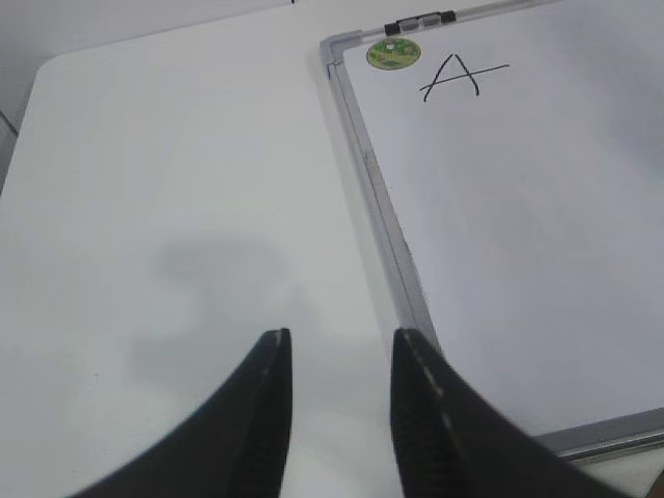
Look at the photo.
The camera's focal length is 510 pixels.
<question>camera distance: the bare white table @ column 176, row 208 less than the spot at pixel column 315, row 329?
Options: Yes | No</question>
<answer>No</answer>
